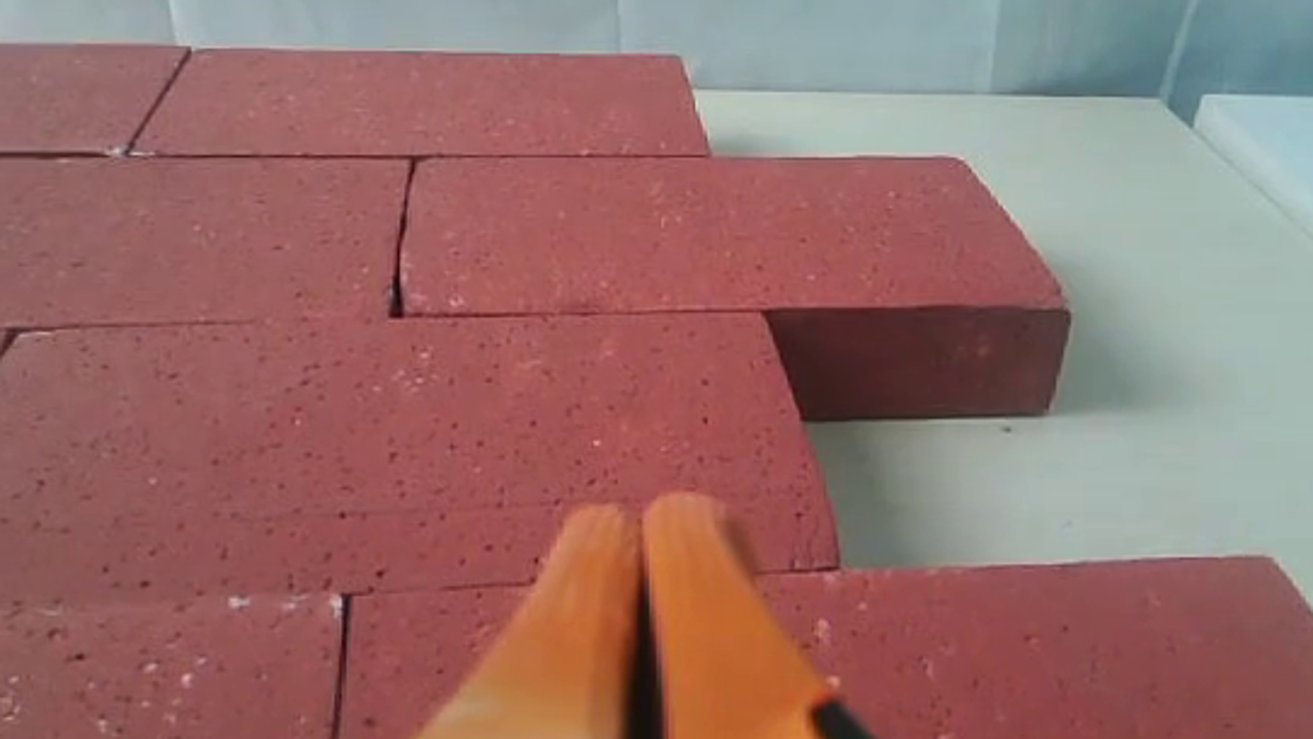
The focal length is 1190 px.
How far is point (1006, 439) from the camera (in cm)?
43.4
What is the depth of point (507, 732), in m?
0.076
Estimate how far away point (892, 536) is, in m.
0.388
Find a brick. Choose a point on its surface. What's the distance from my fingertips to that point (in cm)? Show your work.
Where the fingertips would meet: pixel (648, 590), depth ≈ 12.0 cm
Brick: pixel (912, 306), depth ≈ 41.4 cm
Ahead = object depth − fingertip depth = 41.4 − 12.0 = 29.4 cm
Right of the fingertips ≈ 9.0 cm
Down from the fingertips ≈ -2.0 cm
Total distance = √(ahead² + right² + down²) = √(29.4² + 9.0² + (-2.0)²) = 30.8 cm
